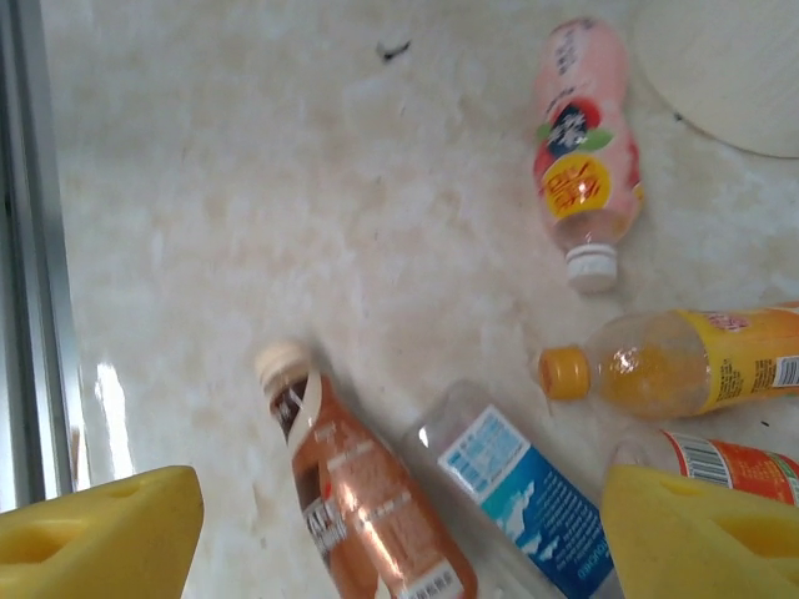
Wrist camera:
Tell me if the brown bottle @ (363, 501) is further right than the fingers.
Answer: nope
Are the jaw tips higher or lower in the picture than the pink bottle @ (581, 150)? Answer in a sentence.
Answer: In the picture, the jaw tips appear lower than the pink bottle @ (581, 150).
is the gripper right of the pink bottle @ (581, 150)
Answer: nope
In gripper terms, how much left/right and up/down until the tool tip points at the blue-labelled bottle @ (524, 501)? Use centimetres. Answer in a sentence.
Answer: The offset is 5.8 centimeters to the right and 11.0 centimeters down.
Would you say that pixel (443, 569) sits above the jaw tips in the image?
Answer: Nope.
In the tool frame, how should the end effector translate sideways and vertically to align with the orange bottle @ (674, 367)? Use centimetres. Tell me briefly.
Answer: Shift 15.0 centimeters to the right and 7.4 centimeters down.
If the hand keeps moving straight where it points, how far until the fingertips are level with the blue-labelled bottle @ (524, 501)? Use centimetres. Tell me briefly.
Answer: 9.7 centimeters from the fingertips.
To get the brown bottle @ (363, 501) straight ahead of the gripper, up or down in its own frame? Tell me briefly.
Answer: Move down.
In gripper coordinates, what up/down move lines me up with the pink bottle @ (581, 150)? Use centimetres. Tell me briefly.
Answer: The gripper should go 2.6 centimeters up.
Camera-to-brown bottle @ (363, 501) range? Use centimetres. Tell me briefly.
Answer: Depth: 22.5 centimeters.
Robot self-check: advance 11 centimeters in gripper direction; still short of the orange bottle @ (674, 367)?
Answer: yep
